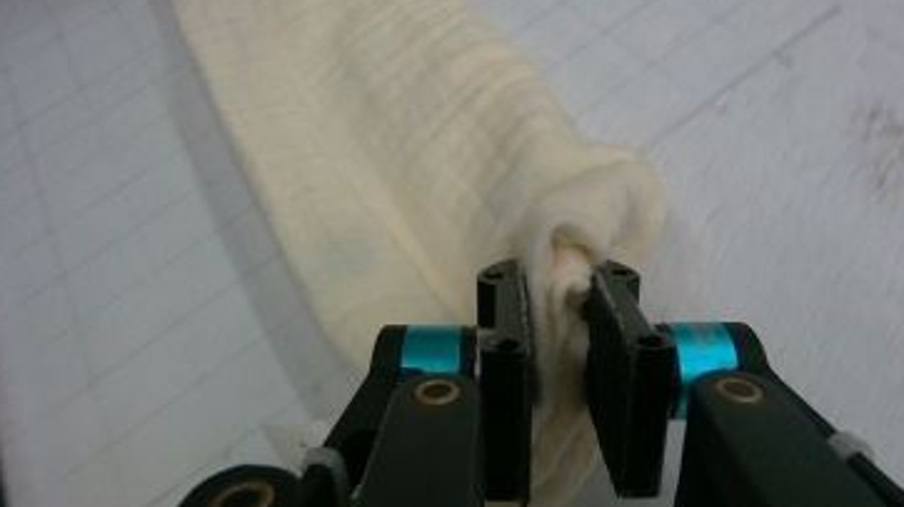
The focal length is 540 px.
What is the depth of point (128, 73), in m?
0.19
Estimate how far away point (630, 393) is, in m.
0.07
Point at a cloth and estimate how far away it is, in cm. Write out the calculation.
Location: (425, 168)
Edge pixels: (308, 291), (555, 101)
Apparent size = √((555 − 308)² + (291 − 101)²) = 312 px
Real size ≈ 7.6 cm
Depth = focal length × real size ÷ apparent size = 540 × 7.6 ÷ 312 = 13.2 cm
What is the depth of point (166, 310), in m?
0.14
